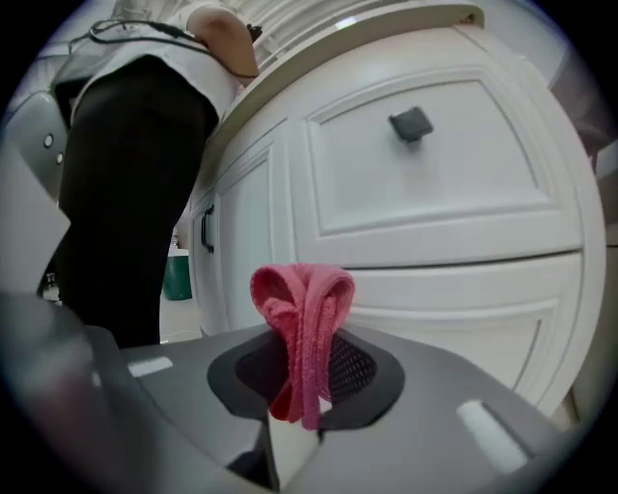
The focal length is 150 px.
- nearest to cam (pixel [340, 305]|pixel [246, 257]): pixel [340, 305]
- nearest pick (pixel [351, 124], pixel [283, 200]): pixel [351, 124]
- farther of pixel [360, 312] and pixel [317, 147]: pixel [317, 147]
- distance from camera to pixel [271, 289]: 94 millimetres
